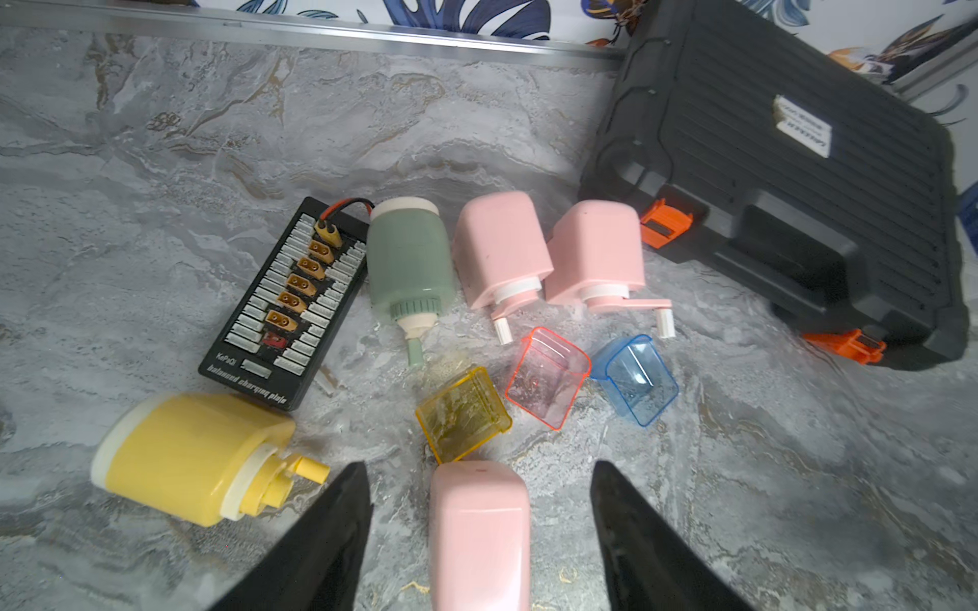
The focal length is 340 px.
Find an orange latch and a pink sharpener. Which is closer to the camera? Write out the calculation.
Orange latch: pixel (663, 215), depth ≈ 29.1 cm
Pink sharpener: pixel (500, 253), depth ≈ 23.2 cm
Comparison: 23.2 < 29.1
Closer: pink sharpener
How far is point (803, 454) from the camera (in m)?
0.33
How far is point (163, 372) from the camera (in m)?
0.24
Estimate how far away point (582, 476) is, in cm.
28.2
